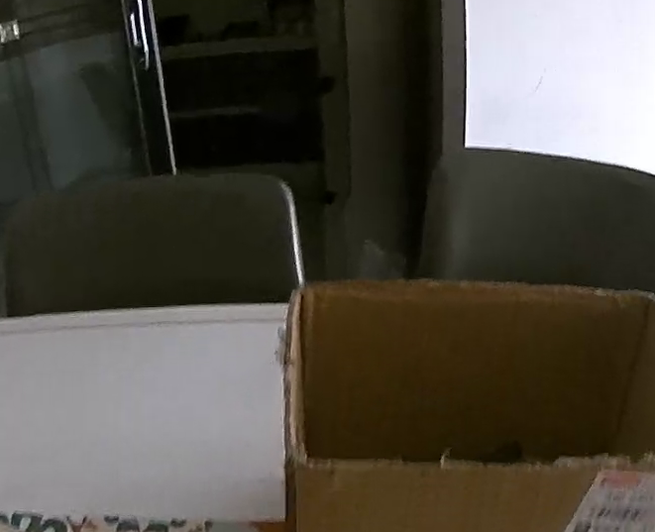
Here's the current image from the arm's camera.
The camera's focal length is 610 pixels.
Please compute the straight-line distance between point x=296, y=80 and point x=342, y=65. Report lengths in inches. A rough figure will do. Around 11 inches.
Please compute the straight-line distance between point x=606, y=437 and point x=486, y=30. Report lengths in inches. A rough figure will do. Around 45 inches.
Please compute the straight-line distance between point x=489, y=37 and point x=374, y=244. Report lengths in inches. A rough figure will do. Around 28 inches.
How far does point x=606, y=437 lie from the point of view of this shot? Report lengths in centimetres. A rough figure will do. Around 40 centimetres.
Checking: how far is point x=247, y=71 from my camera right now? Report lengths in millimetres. Around 1814 millimetres.
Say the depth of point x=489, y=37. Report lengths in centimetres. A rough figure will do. Around 131 centimetres.
